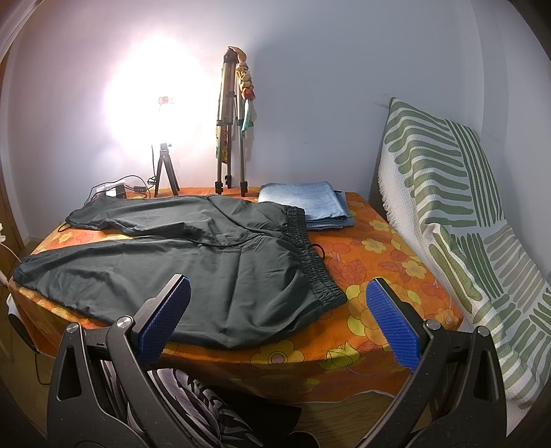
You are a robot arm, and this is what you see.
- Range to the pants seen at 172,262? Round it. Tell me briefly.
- From the lens, the pants seen at 172,262 is about 35 cm away.
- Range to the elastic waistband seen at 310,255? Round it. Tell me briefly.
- From the lens, the elastic waistband seen at 310,255 is about 36 cm away.
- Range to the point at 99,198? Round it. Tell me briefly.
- From the lens, the point at 99,198 is about 58 cm away.
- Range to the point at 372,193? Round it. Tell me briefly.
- From the lens, the point at 372,193 is about 76 cm away.
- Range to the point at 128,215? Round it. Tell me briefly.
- From the lens, the point at 128,215 is about 51 cm away.
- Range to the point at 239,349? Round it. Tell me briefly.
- From the lens, the point at 239,349 is about 21 cm away.
